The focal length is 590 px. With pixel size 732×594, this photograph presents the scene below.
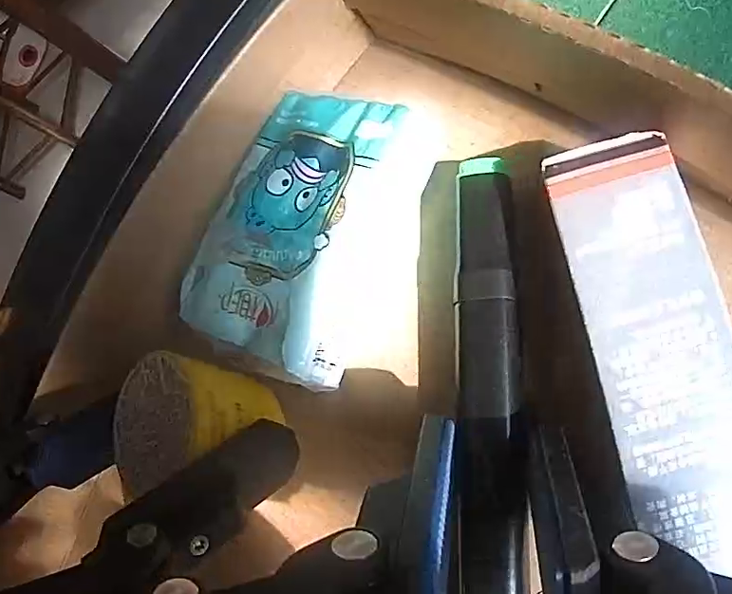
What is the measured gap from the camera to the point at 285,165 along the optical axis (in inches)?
6.28

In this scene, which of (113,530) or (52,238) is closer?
(113,530)

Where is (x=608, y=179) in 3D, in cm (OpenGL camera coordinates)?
(4.8, 2.4, -10.8)

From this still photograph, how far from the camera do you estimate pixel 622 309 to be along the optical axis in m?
0.101

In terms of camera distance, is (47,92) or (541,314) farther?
(47,92)

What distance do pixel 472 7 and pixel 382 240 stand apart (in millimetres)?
63

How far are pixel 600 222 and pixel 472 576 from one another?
79 millimetres

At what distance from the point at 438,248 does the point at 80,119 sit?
6.316 feet

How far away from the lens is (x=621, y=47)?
0.105 metres

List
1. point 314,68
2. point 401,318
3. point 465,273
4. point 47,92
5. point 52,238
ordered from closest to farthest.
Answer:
1. point 465,273
2. point 401,318
3. point 314,68
4. point 52,238
5. point 47,92

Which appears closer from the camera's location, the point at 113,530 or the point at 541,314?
the point at 113,530

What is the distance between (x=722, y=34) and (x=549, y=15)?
6.5 centimetres

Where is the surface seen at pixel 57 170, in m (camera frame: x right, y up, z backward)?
(-1.038, 0.397, -1.704)

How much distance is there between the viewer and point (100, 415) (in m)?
0.153

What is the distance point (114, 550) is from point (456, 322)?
3.50 inches

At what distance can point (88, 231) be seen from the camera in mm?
226

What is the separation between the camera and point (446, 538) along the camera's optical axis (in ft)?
0.297

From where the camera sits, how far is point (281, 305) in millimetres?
149

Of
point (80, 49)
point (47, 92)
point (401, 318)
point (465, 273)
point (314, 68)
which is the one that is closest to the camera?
point (465, 273)

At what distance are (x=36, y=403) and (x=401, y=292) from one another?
0.129 meters

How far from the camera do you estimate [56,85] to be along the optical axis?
180.5cm

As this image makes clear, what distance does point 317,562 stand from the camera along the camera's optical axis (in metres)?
0.078

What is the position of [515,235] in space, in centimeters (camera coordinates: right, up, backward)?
(3.5, 1.4, -13.4)
